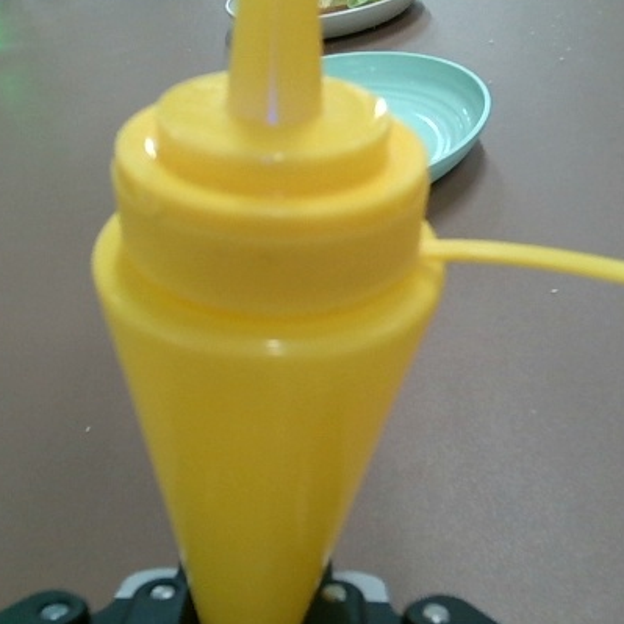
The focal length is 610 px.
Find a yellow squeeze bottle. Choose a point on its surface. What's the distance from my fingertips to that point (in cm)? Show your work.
Where the fingertips would meet: at (267, 549), depth: about 16.4 cm
Yellow squeeze bottle: at (269, 294), depth: about 6.9 cm
Ahead = object depth - fingertip depth = 6.9 - 16.4 = -9.5 cm
Right of the fingertips: about 0.7 cm
Down from the fingertips: about -6.4 cm
Straight-line distance = sqrt(ahead^2 + right^2 + down^2) = sqrt((-9.5)^2 + 0.7^2 + (-6.4)^2) = 11.5 cm
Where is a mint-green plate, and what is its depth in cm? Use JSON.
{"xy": [437, 96], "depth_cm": 39.8}
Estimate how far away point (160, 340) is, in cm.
7.2
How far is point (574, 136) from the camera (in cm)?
35.7
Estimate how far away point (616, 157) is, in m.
0.334
